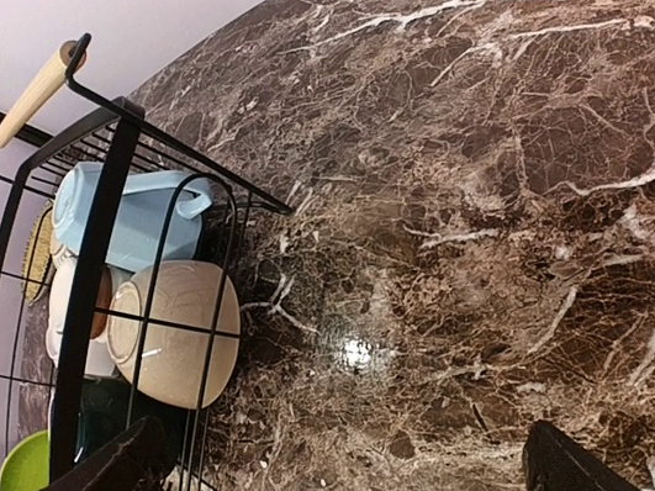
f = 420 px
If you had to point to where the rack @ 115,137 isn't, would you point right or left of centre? right
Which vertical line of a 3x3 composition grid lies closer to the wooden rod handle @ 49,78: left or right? left
